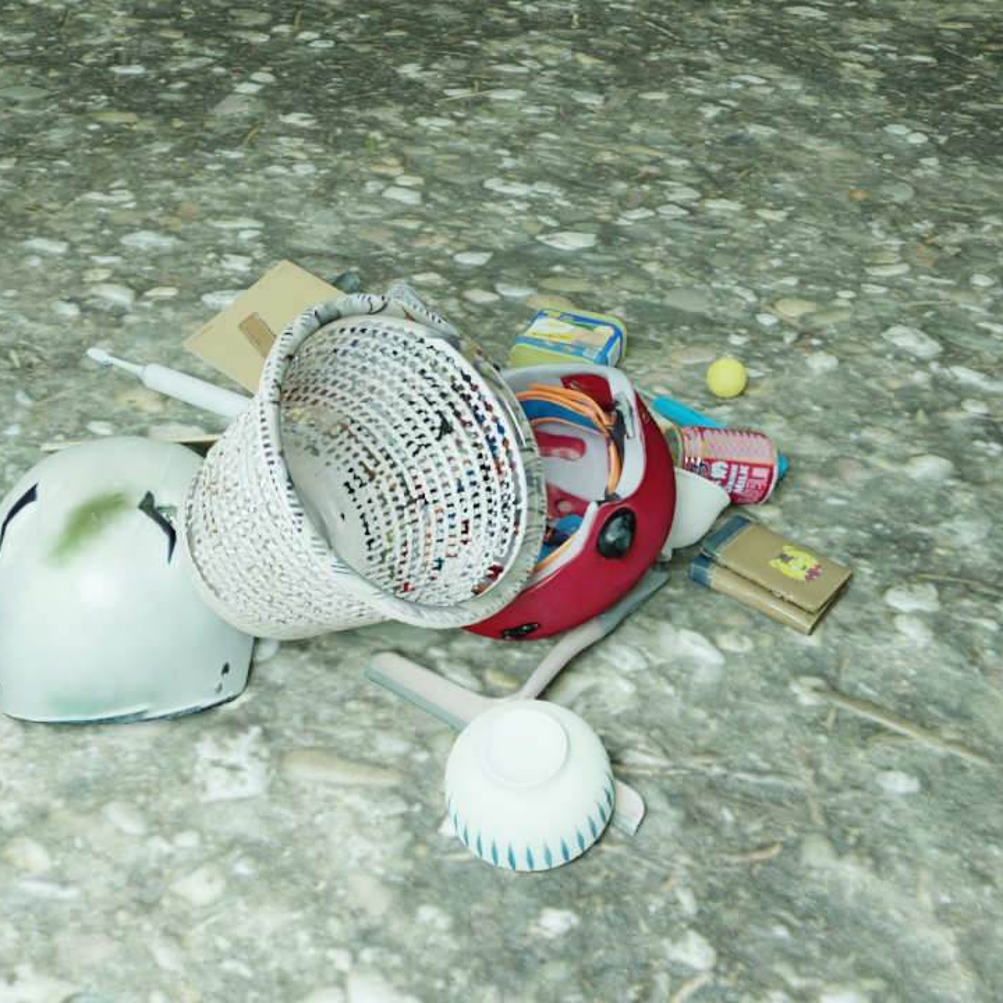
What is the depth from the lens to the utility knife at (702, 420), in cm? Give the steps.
Edges: (650, 394), (785, 471)
True span parallel to the image plane ≈ 15.0 cm
Span in pixels = sqrt((785 - 650)^2 + (471 - 394)^2) = 155 px
Focal length ≈ 1280 px
Depth = focal length * true span / span in pixels = 1280 * 15.0 / 155 = 123.9 cm
